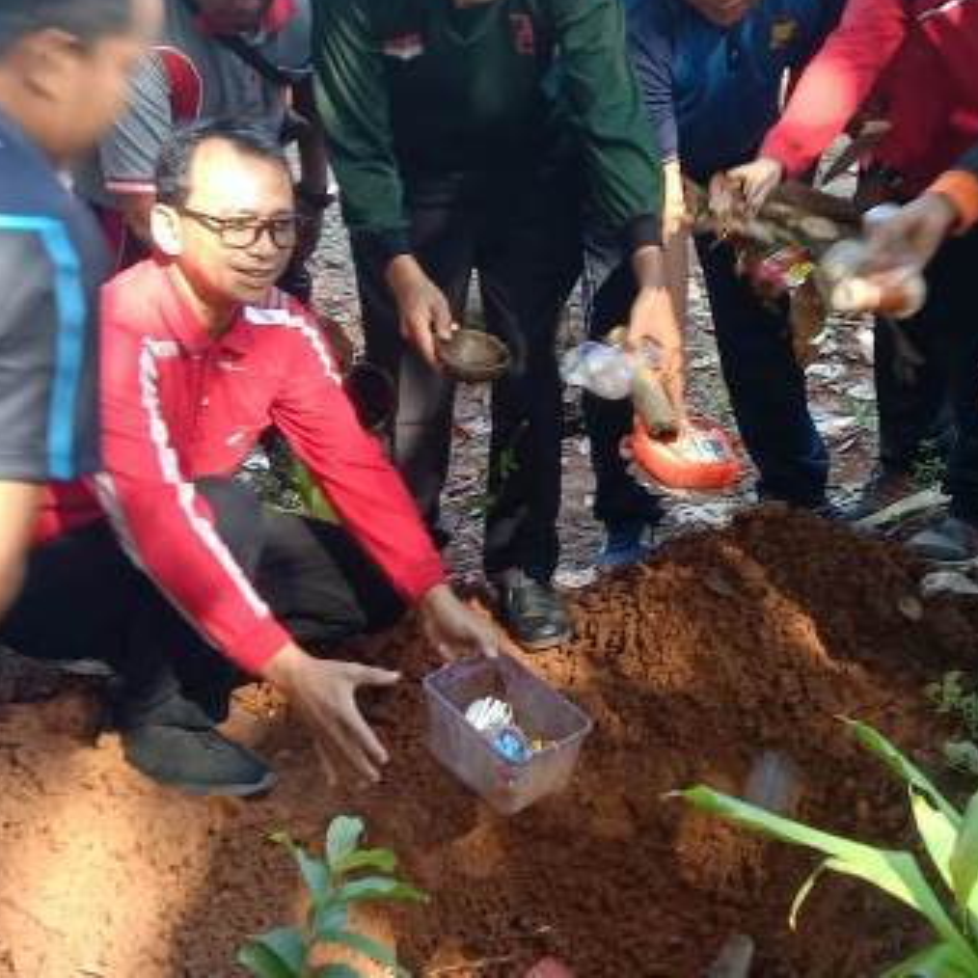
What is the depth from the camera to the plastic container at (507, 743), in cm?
302.0
